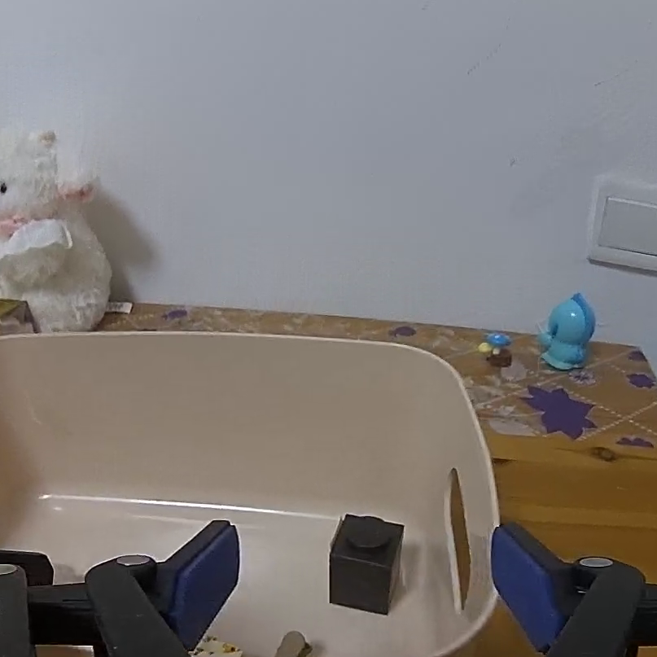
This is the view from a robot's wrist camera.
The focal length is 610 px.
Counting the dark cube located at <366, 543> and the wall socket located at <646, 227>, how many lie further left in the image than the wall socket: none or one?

One

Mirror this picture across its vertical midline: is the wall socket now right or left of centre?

Left

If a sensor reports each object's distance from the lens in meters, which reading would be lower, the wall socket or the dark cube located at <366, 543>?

The dark cube

